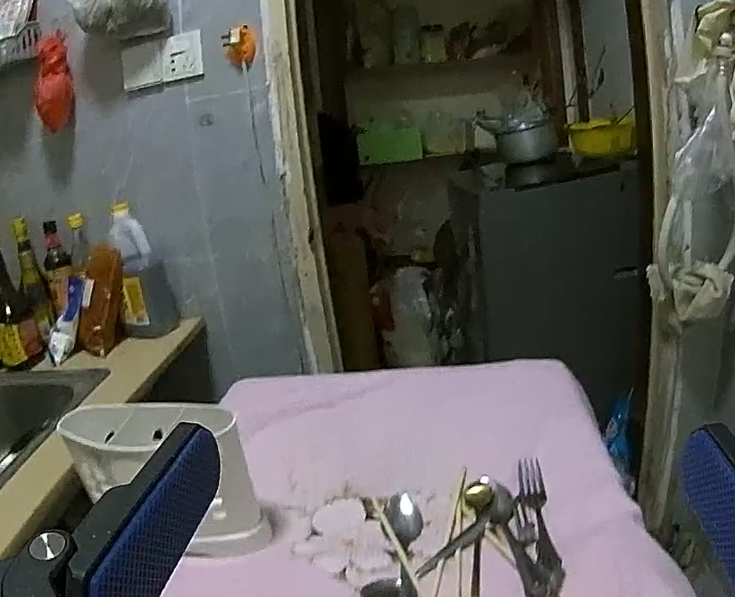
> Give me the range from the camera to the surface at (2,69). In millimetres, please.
923 millimetres
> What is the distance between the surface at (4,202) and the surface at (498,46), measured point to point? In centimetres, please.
186.8 centimetres
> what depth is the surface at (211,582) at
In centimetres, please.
42.7 centimetres
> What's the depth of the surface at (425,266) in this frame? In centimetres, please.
216.8 centimetres
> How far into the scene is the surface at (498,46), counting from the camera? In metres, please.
2.029 metres
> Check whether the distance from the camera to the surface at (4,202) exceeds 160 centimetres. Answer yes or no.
No
